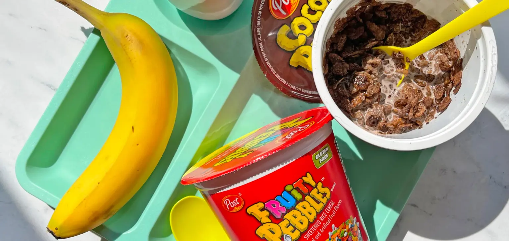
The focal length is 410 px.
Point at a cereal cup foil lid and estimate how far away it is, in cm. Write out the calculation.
Position in the image: (257, 145)
Opposite edges: (181, 181), (330, 113)
Size in the image = √((330 - 181)² + (181 - 113)²) = 164 px
Physical size ≈ 10.2 cm
Distance = focal length × physical size / size in the image = 410 × 10.2 / 164 = 25.5 cm
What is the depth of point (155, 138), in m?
0.295
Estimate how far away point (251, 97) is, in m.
0.333
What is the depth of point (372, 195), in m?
0.321
